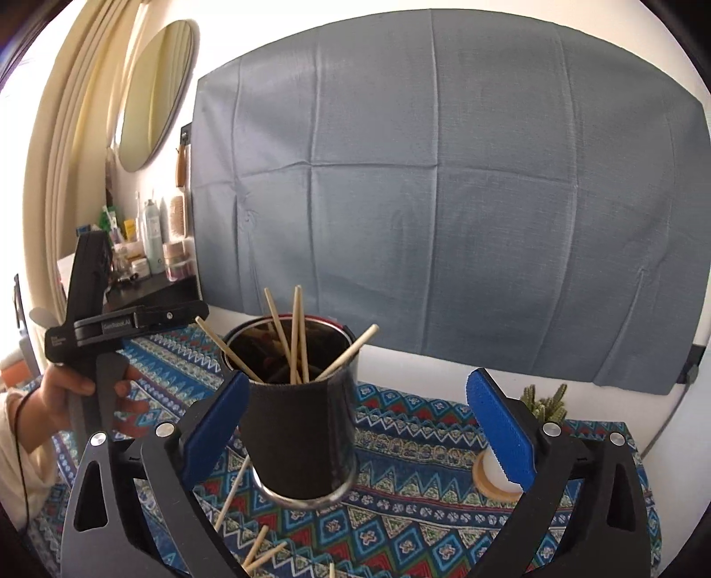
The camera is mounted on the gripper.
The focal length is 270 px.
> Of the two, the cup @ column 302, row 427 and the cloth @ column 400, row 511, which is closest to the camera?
The cup is closest.
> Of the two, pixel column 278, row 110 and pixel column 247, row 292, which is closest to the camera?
Pixel column 278, row 110 is closest.
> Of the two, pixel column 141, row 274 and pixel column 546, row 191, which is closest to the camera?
Pixel column 546, row 191 is closest.
